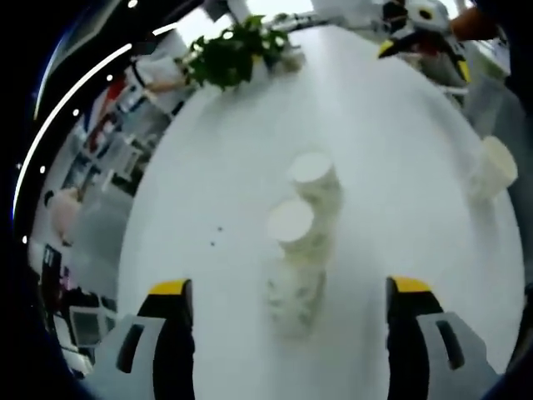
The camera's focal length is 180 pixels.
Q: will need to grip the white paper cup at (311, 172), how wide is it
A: About 5.1 centimetres, judging by the image.
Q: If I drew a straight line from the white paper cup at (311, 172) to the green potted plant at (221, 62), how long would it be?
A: About 49.1 centimetres apart.
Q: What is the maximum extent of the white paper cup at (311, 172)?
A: It comes to about 7.5 centimetres.
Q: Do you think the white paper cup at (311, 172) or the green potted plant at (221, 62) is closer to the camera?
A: The white paper cup is closer to the camera.
